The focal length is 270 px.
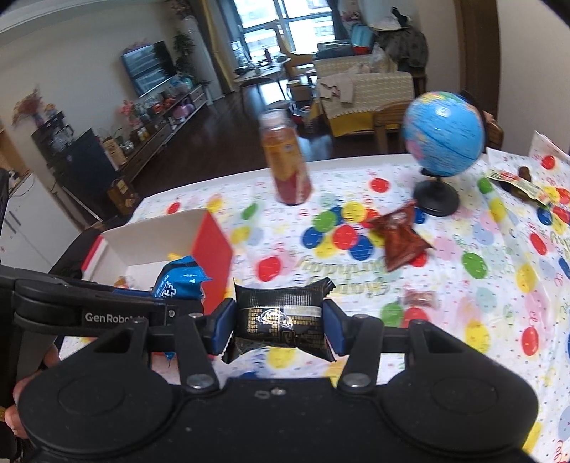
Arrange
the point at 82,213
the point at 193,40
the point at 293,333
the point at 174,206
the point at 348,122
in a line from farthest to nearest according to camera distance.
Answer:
the point at 193,40 → the point at 82,213 → the point at 348,122 → the point at 174,206 → the point at 293,333

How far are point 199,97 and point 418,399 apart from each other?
4.512 meters

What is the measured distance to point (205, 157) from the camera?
8.350 feet

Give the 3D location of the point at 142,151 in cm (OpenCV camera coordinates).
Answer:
(-149.8, -99.8, 251.3)

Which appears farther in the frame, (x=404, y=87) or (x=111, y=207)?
(x=111, y=207)

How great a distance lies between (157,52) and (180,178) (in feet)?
8.127

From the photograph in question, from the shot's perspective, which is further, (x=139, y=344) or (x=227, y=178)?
(x=227, y=178)

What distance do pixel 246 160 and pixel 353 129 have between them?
96.8 cm

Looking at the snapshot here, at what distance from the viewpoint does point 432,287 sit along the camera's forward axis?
1.074 ft

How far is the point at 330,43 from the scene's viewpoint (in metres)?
3.389

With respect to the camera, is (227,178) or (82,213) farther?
(82,213)

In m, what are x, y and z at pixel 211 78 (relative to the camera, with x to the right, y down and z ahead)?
(-1.182, -2.841, 3.872)

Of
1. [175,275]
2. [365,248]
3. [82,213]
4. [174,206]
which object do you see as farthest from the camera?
[82,213]

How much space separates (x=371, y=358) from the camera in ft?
0.216

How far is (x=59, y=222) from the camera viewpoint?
153.9 centimetres

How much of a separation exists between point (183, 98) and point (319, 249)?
3.803 m

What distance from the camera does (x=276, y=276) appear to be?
0.416m

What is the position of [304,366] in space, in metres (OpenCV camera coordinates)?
(0.031, 0.156, 0.309)

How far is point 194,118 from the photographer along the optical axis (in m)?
3.722

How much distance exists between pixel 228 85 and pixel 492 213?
189.32 inches

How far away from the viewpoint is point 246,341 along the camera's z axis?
0.133 metres

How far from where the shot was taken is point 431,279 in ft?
1.103

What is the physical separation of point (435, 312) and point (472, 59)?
211.1 cm
